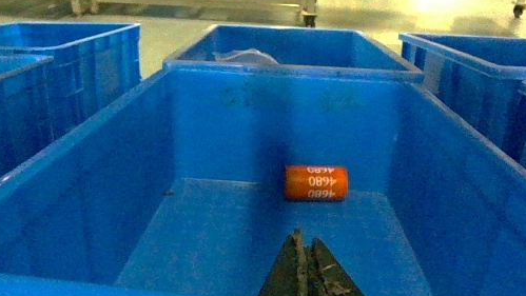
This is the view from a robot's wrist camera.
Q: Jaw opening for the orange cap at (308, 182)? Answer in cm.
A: Approximately 4.4 cm.
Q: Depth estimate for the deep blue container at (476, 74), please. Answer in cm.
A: Maybe 60.2 cm.
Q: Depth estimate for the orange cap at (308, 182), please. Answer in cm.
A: It's 52.3 cm away.
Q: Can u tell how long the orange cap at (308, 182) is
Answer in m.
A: 0.078 m or so.
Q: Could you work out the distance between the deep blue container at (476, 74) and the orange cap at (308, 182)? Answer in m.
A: About 0.303 m.
